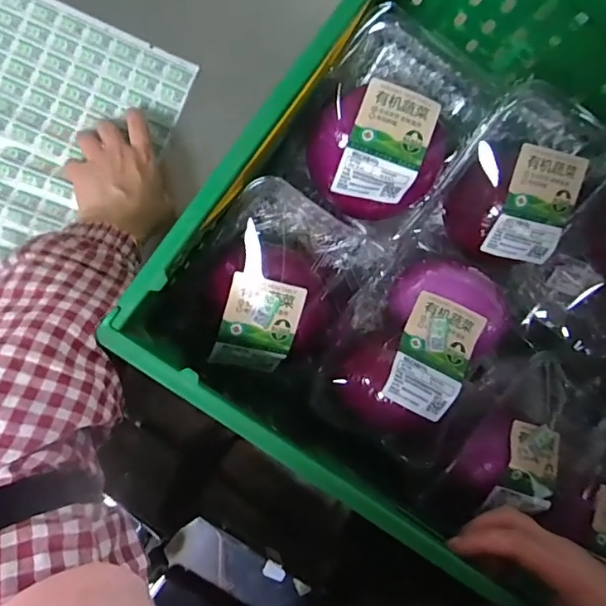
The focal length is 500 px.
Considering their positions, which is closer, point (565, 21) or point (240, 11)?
point (565, 21)

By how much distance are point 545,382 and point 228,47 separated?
576 millimetres

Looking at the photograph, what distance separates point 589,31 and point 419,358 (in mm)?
283

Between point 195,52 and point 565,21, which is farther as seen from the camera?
point 195,52

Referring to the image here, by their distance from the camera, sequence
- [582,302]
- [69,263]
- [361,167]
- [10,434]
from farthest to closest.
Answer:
1. [582,302]
2. [361,167]
3. [69,263]
4. [10,434]

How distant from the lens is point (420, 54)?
15.99 inches

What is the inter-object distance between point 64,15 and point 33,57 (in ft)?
0.17

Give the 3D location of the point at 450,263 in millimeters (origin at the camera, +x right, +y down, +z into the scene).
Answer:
(117, -31, 398)

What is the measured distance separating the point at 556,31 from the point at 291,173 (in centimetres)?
24.4

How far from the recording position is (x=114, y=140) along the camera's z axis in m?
0.45

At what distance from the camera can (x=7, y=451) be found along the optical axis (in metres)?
0.23

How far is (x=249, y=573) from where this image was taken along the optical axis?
1.440ft

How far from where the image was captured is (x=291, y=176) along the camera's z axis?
1.541ft

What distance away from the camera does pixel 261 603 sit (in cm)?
44.5

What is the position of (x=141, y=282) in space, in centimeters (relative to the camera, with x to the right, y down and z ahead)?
(-9.8, -1.2, 30.3)

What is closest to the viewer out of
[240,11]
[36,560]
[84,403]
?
[36,560]

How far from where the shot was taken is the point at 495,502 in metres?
0.39

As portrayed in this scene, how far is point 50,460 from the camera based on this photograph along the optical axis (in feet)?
0.81

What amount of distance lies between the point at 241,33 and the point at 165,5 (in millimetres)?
101

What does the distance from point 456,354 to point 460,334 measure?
0.053 feet

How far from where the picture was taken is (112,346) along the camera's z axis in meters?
0.30

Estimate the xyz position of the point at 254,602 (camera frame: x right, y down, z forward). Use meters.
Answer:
(-0.043, 0.264, 0.443)

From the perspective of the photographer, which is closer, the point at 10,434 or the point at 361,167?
the point at 10,434
